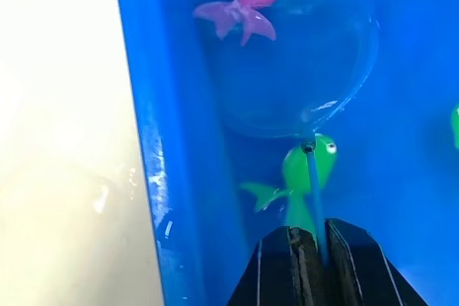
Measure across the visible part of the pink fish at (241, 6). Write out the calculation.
Real size ≈ 2.8 cm
Opposite edges: (198, 6), (267, 6)
Size in pixels = 267 - 198 = 69 px
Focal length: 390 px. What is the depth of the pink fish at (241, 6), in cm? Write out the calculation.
Depth = focal length * real size / size in pixels = 390 * 2.8 / 69 = 15.8 cm
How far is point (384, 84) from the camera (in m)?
0.155
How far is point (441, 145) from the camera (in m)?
0.148
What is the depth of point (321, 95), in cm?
15.6
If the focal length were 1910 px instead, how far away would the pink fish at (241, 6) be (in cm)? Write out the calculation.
Depth = focal length * real size / size in pixels = 1910 * 2.8 / 69 = 77.5 cm
